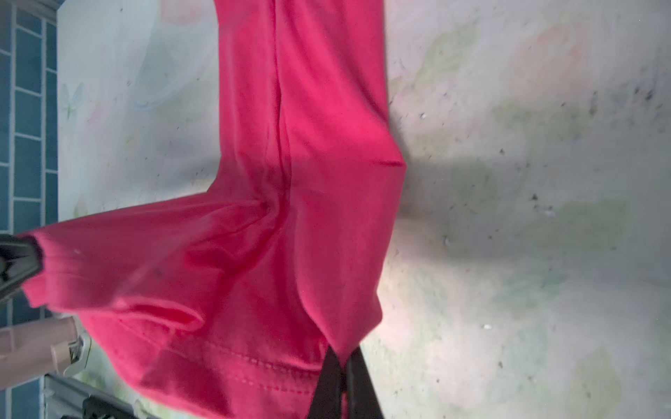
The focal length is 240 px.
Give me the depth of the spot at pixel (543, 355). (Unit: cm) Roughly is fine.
~14 centimetres
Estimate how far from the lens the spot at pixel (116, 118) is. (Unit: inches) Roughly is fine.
~15 inches
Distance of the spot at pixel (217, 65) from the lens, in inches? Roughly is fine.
~11 inches
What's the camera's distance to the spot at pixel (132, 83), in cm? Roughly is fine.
~36 centimetres
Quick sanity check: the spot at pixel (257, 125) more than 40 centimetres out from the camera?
No
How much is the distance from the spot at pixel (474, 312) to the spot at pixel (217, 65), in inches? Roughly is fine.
~14 inches
